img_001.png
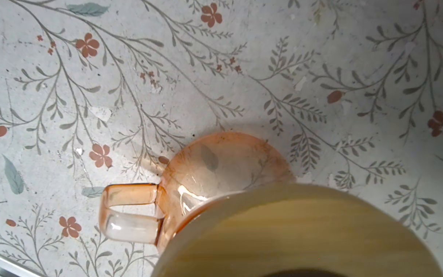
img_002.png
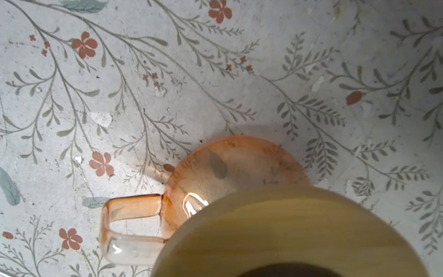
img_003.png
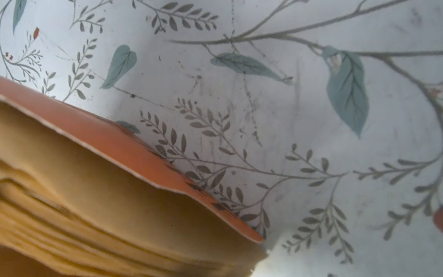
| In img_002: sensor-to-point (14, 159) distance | 0.157 metres |
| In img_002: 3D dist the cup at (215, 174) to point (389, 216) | 0.133 metres |
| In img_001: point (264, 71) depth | 0.183 metres |
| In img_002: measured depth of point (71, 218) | 0.168 metres |
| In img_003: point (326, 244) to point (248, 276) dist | 0.039 metres |
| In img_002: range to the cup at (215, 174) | 0.170 metres |
